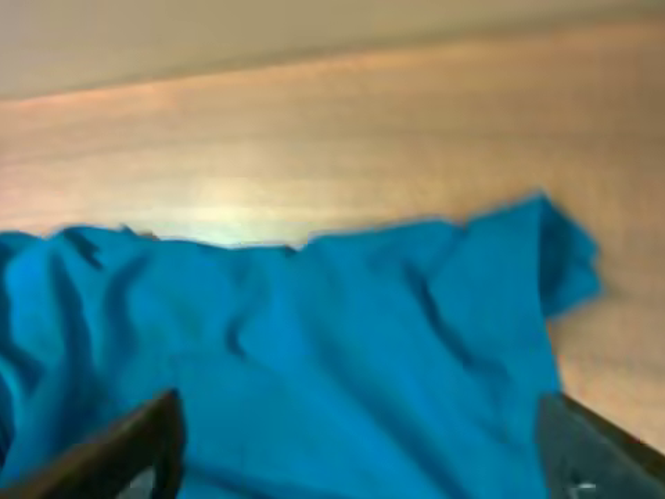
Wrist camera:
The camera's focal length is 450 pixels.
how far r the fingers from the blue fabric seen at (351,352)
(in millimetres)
243
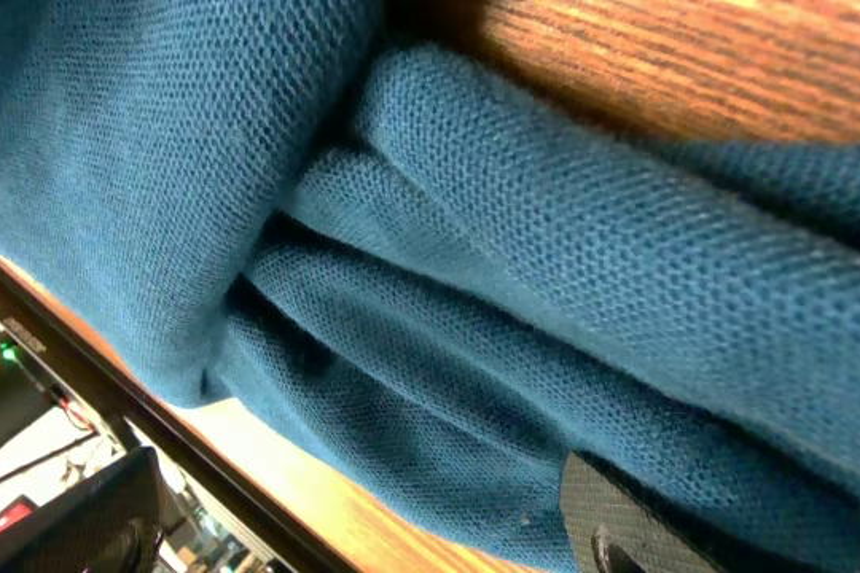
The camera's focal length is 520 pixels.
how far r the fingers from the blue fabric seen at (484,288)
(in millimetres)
42
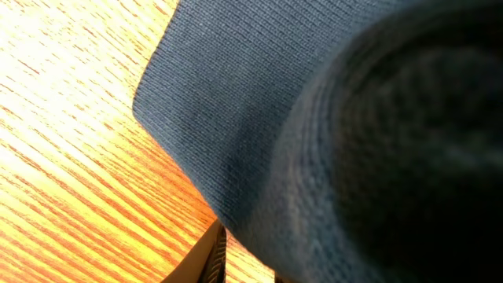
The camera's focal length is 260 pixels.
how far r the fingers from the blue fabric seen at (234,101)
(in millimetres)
50
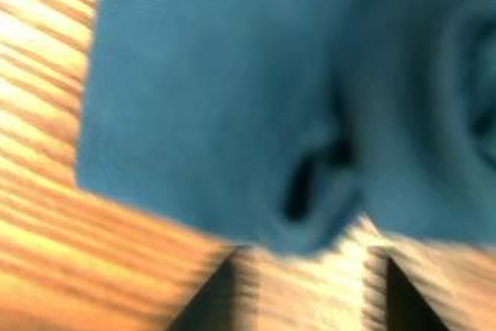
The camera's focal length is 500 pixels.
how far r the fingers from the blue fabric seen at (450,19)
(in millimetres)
101
